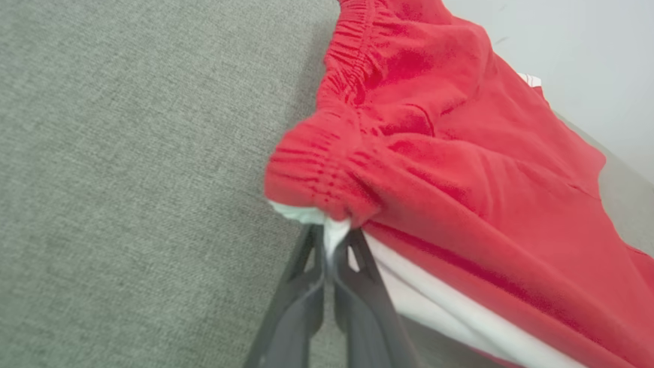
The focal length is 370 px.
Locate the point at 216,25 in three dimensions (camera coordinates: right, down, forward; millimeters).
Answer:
(-56, -81, 190)

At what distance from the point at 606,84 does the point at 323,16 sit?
23.36 inches

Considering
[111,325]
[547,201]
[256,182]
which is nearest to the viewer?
[111,325]

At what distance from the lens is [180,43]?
6.73 inches

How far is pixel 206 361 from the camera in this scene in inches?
4.30

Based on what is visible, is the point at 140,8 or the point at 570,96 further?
the point at 570,96

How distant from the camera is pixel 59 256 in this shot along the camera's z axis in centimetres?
10.6

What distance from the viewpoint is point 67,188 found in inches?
4.56

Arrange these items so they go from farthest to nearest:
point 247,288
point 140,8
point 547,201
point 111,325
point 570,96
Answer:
point 570,96 > point 547,201 > point 140,8 > point 247,288 > point 111,325

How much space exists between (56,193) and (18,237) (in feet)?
0.057

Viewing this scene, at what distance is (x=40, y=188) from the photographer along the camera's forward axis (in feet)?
0.368

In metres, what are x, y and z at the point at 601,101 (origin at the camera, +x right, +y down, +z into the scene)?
(0.476, -0.144, 0.625)

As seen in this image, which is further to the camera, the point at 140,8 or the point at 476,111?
the point at 476,111

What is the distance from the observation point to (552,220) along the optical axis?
0.232m

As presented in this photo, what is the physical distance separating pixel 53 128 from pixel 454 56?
21.9cm

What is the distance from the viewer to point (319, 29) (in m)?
0.237

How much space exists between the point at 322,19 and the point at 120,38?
0.132 metres

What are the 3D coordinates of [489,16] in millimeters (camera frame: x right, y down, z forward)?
(248, -254, 562)

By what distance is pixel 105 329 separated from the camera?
0.102 metres

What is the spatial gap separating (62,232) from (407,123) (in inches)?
6.33

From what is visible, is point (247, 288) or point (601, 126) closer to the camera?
point (247, 288)

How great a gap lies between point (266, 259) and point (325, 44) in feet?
0.492

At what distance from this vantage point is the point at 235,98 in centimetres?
16.7
